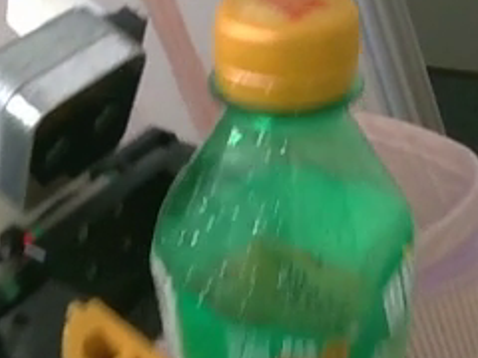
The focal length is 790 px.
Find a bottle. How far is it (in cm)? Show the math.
Pixel: (293, 263)
Edge pixels: (152, 270), (413, 270)
Size in pixels = 413 - 152 = 261 px
Physical size ~ 6.2 cm
Depth = focal length * physical size / size in pixels = 790 * 6.2 / 261 = 18.8 cm
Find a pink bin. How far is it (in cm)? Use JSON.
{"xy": [443, 263], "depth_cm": 43.4}
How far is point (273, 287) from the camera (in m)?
0.17
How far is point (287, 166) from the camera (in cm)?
16.8
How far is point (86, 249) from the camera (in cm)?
23.2
